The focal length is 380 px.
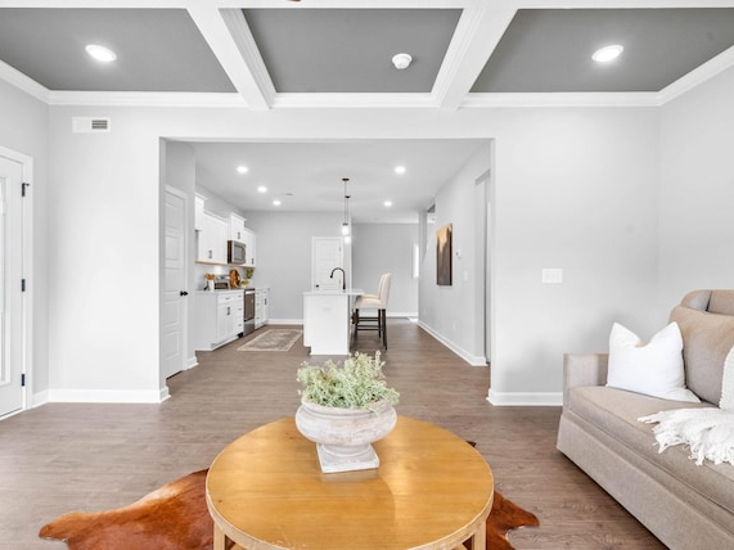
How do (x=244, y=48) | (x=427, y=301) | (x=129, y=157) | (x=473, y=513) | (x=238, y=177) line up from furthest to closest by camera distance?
(x=427, y=301), (x=238, y=177), (x=129, y=157), (x=244, y=48), (x=473, y=513)

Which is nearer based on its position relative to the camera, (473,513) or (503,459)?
(473,513)

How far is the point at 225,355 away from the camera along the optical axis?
504 cm

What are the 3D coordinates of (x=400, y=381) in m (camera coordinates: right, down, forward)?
(0.34, 1.09, 3.89)

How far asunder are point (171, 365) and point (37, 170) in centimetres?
215

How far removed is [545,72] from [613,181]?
1116 millimetres

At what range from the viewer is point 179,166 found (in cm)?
415

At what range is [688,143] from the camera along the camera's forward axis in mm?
2986

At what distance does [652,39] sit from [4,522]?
4425mm

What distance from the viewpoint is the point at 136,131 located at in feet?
10.4

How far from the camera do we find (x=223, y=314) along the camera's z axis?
5577mm

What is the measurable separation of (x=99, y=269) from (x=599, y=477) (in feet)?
12.5

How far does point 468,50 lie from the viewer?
2.42 m

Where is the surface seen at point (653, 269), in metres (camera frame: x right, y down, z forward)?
(2.43, -0.05, 3.27)

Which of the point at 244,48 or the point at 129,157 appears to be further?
the point at 129,157

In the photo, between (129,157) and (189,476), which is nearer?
(189,476)

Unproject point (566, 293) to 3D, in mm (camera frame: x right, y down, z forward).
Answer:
(1697, 159, 3260)

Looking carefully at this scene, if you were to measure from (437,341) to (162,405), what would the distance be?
14.1 feet

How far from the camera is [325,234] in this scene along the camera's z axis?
855 centimetres

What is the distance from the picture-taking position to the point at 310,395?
4.03 feet

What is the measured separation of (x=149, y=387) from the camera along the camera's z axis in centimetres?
318

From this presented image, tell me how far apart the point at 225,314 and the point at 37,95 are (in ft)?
11.2

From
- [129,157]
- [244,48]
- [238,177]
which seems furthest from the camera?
[238,177]
